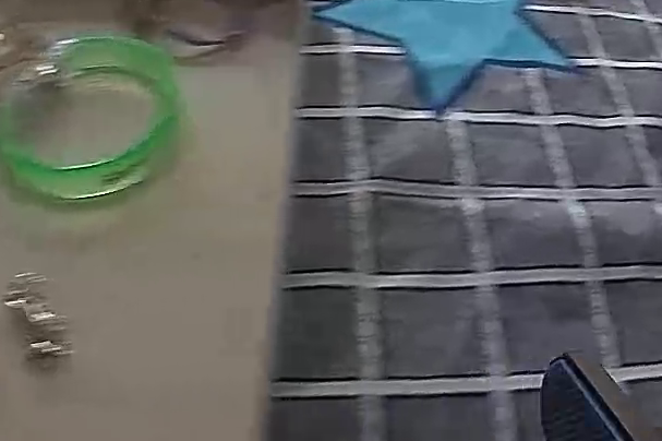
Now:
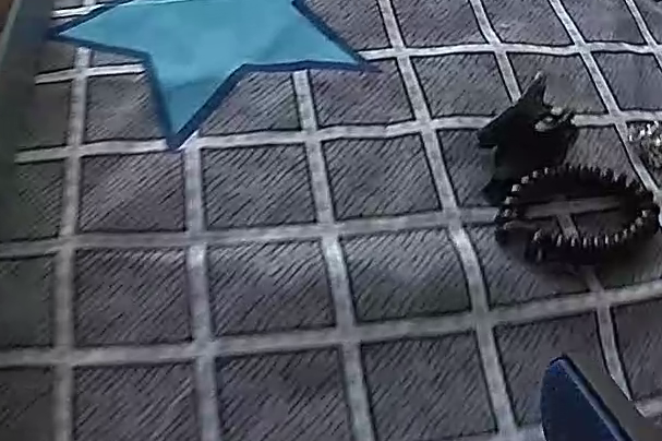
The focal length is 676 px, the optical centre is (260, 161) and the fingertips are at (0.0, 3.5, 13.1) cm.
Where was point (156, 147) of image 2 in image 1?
[424, 116]
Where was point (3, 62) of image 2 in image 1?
[299, 28]
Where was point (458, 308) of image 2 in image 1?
out of view
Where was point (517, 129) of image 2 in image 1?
out of view
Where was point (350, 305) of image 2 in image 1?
[593, 251]
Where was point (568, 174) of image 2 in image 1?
out of view
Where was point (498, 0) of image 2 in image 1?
out of view
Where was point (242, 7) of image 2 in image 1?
[475, 10]
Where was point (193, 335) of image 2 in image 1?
[472, 267]
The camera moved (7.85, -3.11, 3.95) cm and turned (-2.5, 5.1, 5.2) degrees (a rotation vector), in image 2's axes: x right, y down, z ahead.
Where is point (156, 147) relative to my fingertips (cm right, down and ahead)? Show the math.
Same point in image 1: (424, 116)
Lens distortion: small
Without the rotation = (424, 116) rotated by (2.5, -5.1, -5.2) degrees = (356, 75)
Disparity in x = 356 - 156 = 200 px
Pixels from centre = 356 - 260 = 96 px
Depth = (focal length * move right - pixels from centre * move ahead) / disparity = (676 * 7.85 - 96 * 3.95) / 200 = (5306.6 - 379.2) / 200 = 4927.4 / 200 = 24.6 cm
Right of the camera = (x - centre x) * depth / focal length = (156 - 260) * 24.6 / 676 = -3.8 cm
Down from the camera = (y - centre y) * depth / focal length = (147 - 161) * 24.6 / 676 = -0.5 cm
From the fingertips = (right, down, depth) - fingertips = (-3.8, -0.5, 24.6) - (0.0, 3.5, 13.1) = (-3.8, -4.0, 11.5) cm
Would closing now pinch that exact spot? no
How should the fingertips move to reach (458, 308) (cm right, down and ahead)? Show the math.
Same point in image 1: out of view, so can't triangulate
Depth by eye: about 20.1 cm
Right of the camera: about 6.2 cm
Down from the camera: about 4.6 cm
From the fingertips = (right, down, depth) - fingertips = (6.2, 4.6, 20.1) - (0.0, 3.5, 13.1) = (6.2, 1.1, 7.0) cm
Would closing now pinch that exact spot? no
